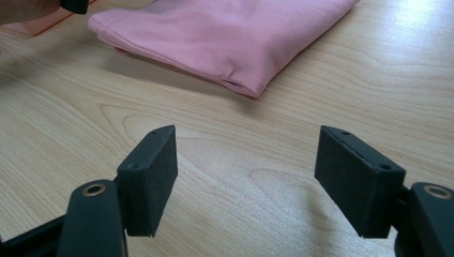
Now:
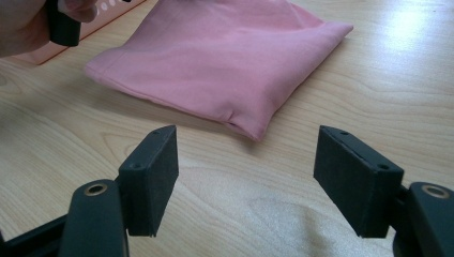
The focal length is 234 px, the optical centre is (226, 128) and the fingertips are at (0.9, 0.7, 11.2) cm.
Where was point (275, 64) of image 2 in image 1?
[278, 23]
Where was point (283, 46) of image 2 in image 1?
[287, 8]
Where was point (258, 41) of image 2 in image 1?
[263, 3]
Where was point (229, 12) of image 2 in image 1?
out of view
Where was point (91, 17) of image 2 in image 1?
out of view
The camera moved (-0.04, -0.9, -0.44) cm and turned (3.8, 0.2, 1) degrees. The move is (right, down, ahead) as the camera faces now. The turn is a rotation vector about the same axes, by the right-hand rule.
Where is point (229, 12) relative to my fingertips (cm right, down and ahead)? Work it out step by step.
Same point in image 1: out of view, so can't triangulate
Depth by eye ≈ 23.8 cm
Right of the camera = (x - centre x) * depth / focal length = (229 - 226) * 23.8 / 234 = 0.3 cm
Down from the camera = (y - centre y) * depth / focal length = (12 - 128) * 23.8 / 234 = -11.8 cm
From the fingertips = (right, down, depth) - fingertips = (0.3, -11.8, 23.8) - (0.9, 0.7, 11.2) = (-0.6, -12.5, 12.6) cm
Between the fingers? no
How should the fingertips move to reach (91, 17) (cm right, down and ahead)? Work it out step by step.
Same point in image 1: out of view, so can't triangulate
Depth by eye ≈ 20.8 cm
Right of the camera ≈ -12.2 cm
Down from the camera ≈ -10.0 cm
From the fingertips = (right, down, depth) - fingertips = (-12.2, -10.0, 20.8) - (0.9, 0.7, 11.2) = (-13.1, -10.7, 9.6) cm
Between the fingers? no
